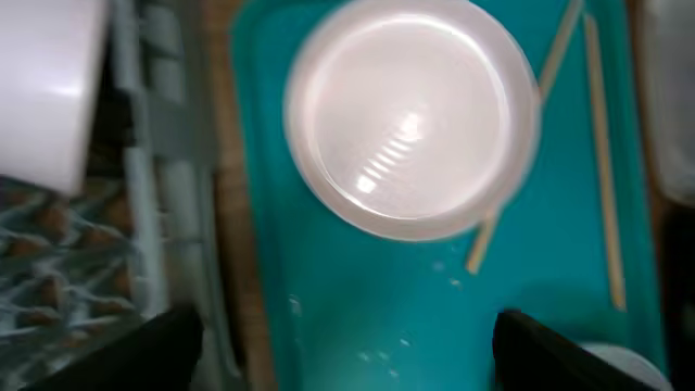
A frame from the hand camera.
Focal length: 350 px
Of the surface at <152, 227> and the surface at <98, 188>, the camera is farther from the surface at <98, 188>.
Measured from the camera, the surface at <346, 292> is 28 centimeters away.
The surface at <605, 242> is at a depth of 29 centimeters.
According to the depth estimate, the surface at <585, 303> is 29 centimeters from the camera.
